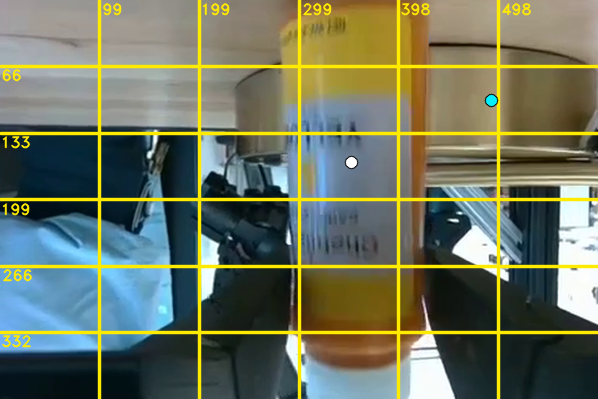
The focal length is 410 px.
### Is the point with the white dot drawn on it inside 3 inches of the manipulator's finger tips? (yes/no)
Yes.

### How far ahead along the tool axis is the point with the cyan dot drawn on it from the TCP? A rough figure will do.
1 inch.

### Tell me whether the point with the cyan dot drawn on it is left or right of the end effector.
Right.

